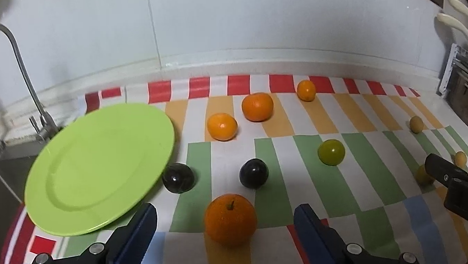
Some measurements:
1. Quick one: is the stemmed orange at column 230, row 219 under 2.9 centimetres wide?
No
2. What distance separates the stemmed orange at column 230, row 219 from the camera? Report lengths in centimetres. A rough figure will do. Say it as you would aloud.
Fourteen centimetres
